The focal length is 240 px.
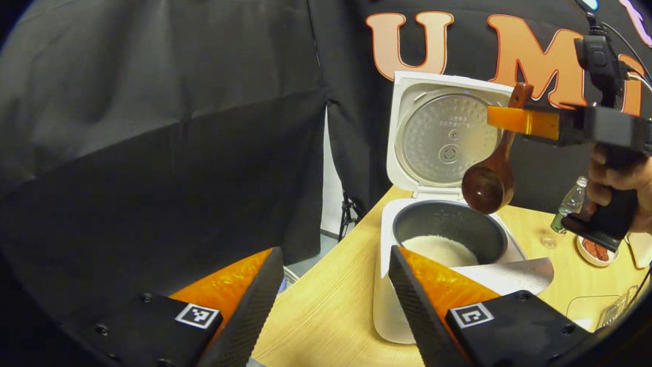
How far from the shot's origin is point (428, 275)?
0.11m

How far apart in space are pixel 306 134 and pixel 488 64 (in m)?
0.75

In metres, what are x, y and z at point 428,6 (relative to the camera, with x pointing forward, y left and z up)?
(0.548, -0.359, 0.681)

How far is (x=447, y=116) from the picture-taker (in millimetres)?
359

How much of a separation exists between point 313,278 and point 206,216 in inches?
15.74

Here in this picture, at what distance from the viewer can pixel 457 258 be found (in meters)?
0.42

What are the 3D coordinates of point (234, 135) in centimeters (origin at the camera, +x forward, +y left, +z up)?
(64.0, 26.6, 15.2)

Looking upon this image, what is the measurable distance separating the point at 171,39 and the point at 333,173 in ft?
3.19

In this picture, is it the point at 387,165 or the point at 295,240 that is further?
the point at 295,240

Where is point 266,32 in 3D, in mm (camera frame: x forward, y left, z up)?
(641, 209, 572)

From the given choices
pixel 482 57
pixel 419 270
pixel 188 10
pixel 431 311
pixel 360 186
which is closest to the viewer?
pixel 431 311

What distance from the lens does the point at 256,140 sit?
28.56 inches

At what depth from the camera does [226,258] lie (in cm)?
77.2

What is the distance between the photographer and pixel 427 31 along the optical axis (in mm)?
608

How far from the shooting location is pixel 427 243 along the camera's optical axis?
18.69 inches

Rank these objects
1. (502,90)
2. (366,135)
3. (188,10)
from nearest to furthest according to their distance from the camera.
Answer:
(502,90)
(188,10)
(366,135)

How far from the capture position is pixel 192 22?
421mm

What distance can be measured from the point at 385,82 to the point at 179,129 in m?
0.75

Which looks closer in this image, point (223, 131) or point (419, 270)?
point (419, 270)

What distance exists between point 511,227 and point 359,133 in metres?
0.76

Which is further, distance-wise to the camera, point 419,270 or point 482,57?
point 482,57

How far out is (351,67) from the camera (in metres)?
0.90

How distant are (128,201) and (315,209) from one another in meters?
0.90
